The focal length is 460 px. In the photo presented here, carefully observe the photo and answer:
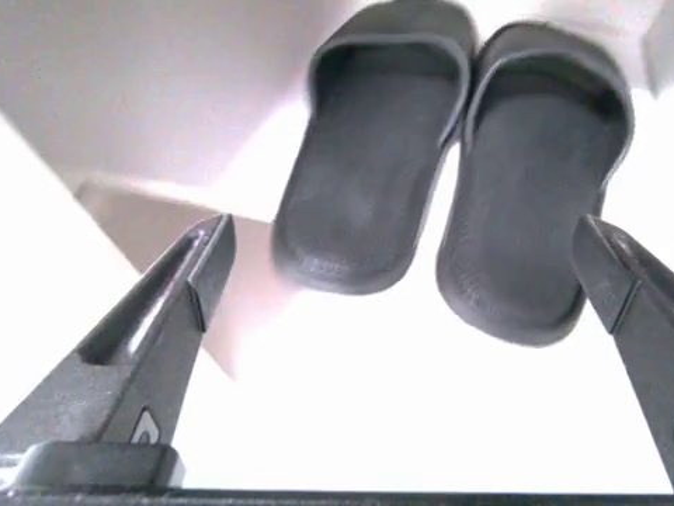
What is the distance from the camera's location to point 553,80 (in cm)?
24.8

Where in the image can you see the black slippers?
[507, 193]

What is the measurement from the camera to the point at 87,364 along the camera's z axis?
0.084 metres

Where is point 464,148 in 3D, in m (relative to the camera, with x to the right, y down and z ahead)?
(0.070, -0.058, 0.248)

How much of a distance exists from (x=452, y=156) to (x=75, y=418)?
0.745ft

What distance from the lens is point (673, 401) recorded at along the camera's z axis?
3.29 inches

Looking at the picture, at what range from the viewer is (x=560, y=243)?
0.700ft

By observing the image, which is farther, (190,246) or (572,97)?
(572,97)

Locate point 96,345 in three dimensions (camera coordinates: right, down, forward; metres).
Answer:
(-0.044, 0.017, 0.088)

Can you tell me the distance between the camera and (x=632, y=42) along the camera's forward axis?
0.900 feet

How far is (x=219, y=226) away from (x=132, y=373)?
0.049m

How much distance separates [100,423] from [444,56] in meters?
0.262

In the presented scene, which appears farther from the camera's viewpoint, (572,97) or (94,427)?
(572,97)

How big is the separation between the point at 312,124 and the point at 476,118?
0.092m

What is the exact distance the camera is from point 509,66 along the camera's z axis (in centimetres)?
25.5

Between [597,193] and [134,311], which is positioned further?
[597,193]

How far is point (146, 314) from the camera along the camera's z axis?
0.096m

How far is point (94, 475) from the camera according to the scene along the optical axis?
66mm
